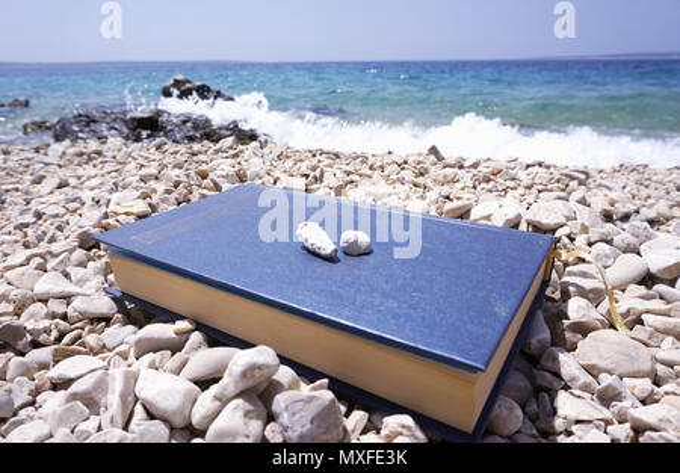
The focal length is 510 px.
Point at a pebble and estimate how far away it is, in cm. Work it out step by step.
Pixel: (234, 383)
Edge pixels: (192, 422), (271, 349)
Apparent span = sqrt((271 - 192)**2 + (422 - 349)**2) = 108 px
Physical span ~ 4.4 cm
Depth = focal length * physical span / apparent span = 510 * 4.4 / 108 = 20.8 cm
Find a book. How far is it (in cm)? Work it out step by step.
Pixel: (346, 302)
Edge pixels: (97, 239), (523, 325)
Apparent span = sqrt((523 - 97)**2 + (325 - 239)**2) = 435 px
Physical span ~ 21.4 cm
Depth = focal length * physical span / apparent span = 510 * 21.4 / 435 = 25.1 cm
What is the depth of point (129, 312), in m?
0.318
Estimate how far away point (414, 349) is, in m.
0.203
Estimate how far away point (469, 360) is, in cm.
19.3
